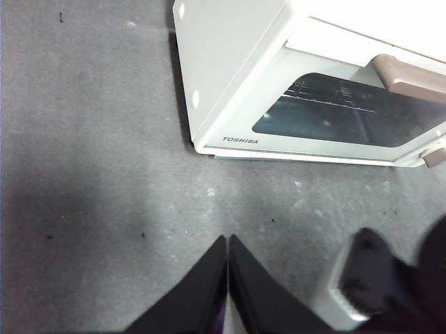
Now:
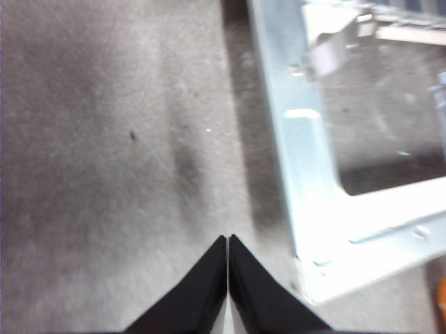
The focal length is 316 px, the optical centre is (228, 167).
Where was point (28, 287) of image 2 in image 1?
[80, 318]
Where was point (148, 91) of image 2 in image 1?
[153, 210]
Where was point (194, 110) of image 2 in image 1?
[178, 220]
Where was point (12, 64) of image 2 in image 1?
[86, 198]
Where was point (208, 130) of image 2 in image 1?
[186, 232]
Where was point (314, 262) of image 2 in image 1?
hidden
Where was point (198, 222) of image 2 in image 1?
hidden
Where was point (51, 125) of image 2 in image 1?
[102, 229]
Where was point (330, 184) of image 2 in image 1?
hidden
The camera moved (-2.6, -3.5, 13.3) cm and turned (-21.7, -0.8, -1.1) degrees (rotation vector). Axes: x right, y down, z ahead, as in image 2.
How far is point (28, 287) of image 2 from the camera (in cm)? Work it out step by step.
Match in image 1: (80, 318)
Lens distortion: small
With the camera's turn undone = (80, 318) rotated by (21.7, 0.8, 1.1) degrees = (97, 185)
Shift in y = 185 - 287 = -102 px
Pixels from centre = 185 - 167 = 18 px
Depth = (focal length * move down - pixels from centre * move ahead) / shift = (316 * (-3.5) - 18 * 13.3) / (-102) = (-1106 - 239.4) / (-102) = -1345.4 / (-102) = 13.2 cm
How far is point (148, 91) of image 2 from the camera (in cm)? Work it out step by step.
Match in image 1: (153, 210)
Lens distortion: small
With the camera's turn undone = (153, 210) rotated by (21.7, 0.8, 1.1) degrees = (156, 87)
Shift in x = 156 - 148 = 8 px, too small to triangulate
Depth by eye ~ 16.4 cm
